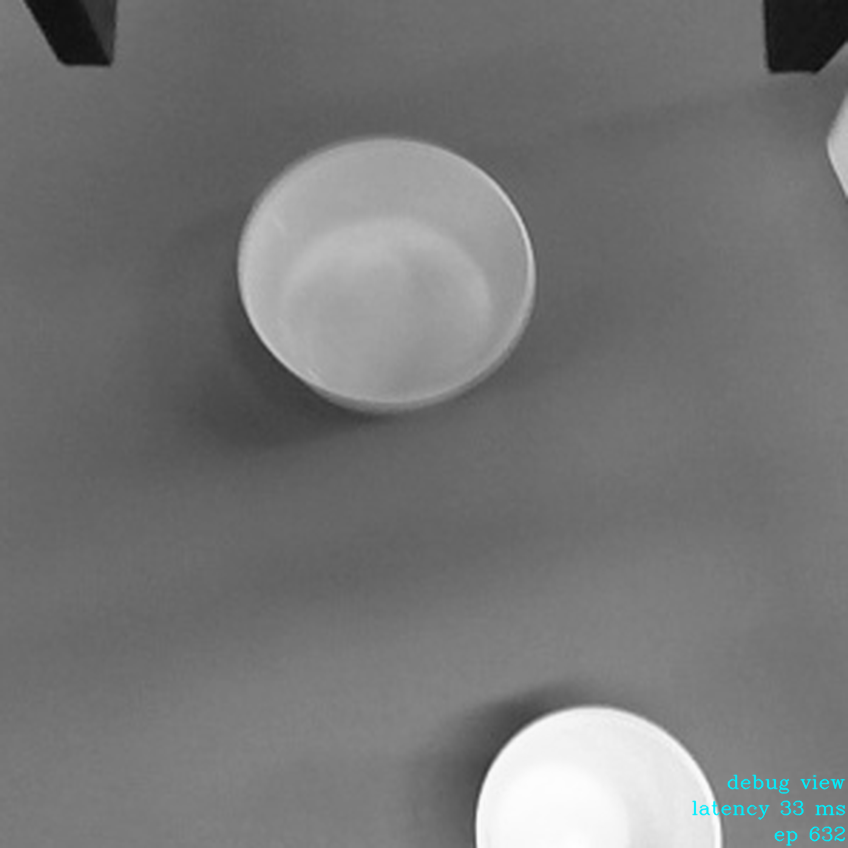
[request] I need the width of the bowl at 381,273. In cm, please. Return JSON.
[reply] {"answer_cm": 12.8}
